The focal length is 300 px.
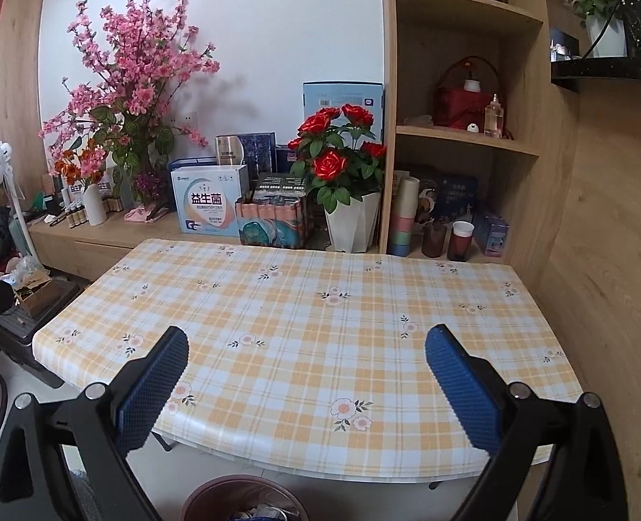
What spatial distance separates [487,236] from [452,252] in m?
0.147

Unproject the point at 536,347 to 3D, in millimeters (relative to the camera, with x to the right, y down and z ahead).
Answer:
(457, 189, 490)

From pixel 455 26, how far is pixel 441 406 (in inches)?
40.62

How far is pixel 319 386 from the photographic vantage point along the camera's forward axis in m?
0.458

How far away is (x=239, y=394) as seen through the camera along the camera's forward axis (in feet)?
1.432

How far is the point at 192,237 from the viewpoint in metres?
0.991

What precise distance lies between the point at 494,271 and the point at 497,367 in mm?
370

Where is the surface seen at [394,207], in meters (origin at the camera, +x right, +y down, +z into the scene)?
(0.205, -0.146, 0.802)

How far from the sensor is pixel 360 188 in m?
0.776

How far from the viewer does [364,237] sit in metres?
0.859

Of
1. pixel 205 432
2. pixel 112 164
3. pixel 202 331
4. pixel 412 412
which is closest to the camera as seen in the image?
pixel 205 432

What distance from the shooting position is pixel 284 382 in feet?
1.517

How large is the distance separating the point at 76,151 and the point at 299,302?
52.91 inches

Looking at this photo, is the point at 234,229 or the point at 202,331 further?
the point at 234,229

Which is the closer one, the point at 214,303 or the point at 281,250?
the point at 214,303

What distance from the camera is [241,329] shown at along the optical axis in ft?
1.861

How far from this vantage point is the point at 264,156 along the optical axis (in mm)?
954

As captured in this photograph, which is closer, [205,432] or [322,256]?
[205,432]

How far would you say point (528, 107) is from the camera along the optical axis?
23.90 inches

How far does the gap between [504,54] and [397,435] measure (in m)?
1.096

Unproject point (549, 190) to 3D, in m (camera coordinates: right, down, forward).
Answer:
(0.635, -0.184, 0.627)

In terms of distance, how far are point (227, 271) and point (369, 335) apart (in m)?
0.405

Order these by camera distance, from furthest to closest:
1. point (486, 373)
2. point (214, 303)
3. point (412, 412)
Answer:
point (214, 303) → point (412, 412) → point (486, 373)
